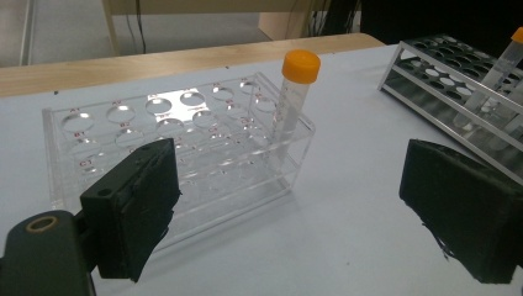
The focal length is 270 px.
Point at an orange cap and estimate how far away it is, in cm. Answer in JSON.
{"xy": [300, 69], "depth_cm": 14.8}
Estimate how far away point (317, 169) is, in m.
0.260
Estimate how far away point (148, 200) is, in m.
0.074
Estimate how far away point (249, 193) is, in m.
0.210
